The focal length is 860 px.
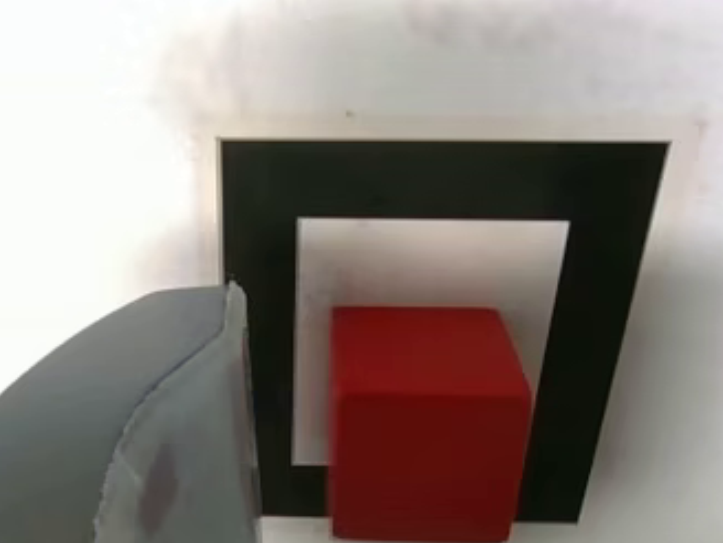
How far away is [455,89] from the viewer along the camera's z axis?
19.2 centimetres

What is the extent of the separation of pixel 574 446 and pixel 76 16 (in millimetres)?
161

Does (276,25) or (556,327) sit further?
(556,327)

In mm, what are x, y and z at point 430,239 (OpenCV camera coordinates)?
(15, -7, 206)

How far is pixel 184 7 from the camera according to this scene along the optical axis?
7.12 inches

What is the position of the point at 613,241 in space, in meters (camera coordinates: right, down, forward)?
(0.057, -0.006, 0.209)

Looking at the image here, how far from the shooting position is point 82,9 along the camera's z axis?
0.588 ft

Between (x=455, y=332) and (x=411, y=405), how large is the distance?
0.030 meters

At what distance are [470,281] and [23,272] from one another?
0.107m

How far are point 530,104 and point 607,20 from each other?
2.1 centimetres

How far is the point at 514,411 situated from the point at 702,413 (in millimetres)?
75

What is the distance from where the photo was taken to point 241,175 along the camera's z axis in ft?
0.643

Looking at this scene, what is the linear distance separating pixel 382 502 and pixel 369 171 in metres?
0.073

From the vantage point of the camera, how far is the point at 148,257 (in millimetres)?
202

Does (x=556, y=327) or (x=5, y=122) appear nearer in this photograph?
(x=5, y=122)

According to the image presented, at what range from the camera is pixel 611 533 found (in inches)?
9.63

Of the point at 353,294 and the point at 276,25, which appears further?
the point at 353,294

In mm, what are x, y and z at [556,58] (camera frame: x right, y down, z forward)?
(39, -43, 192)

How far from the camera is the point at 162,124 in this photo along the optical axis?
0.190m

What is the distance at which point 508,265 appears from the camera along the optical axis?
0.210m

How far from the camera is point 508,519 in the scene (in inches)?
7.50
